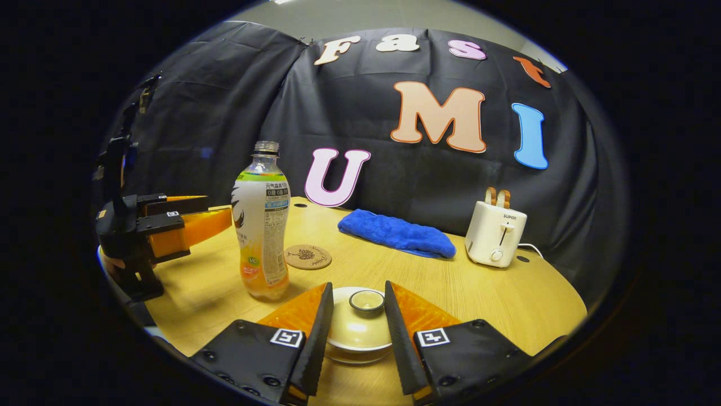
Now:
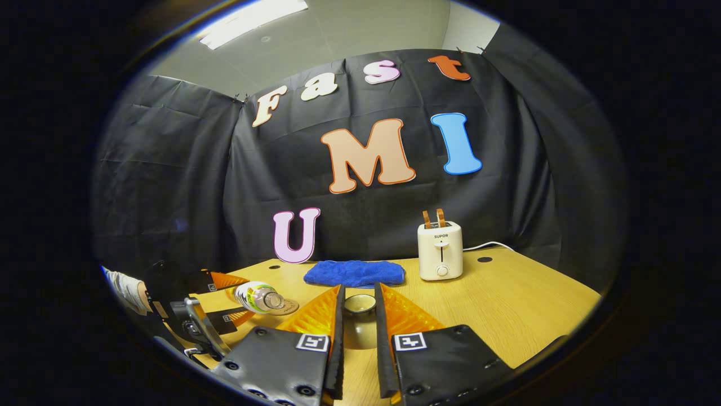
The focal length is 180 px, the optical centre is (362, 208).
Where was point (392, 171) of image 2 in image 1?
[464, 137]
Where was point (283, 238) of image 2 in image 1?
[318, 176]
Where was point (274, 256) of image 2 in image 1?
[301, 193]
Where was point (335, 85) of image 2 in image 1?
[417, 46]
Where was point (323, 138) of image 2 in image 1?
[397, 85]
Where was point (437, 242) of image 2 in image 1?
[504, 222]
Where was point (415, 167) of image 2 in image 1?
[487, 142]
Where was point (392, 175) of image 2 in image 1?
[462, 141]
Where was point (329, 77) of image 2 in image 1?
[411, 38]
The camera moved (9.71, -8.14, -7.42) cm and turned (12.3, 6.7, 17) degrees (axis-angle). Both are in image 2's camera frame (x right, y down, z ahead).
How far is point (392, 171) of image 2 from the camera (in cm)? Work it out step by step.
Match in image 1: (464, 137)
Lens distortion: too large to triangulate
Estimated depth ≈ 69.4 cm
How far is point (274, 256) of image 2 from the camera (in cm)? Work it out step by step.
Match in image 1: (301, 193)
Lens distortion: too large to triangulate
Estimated depth ≈ 83.4 cm
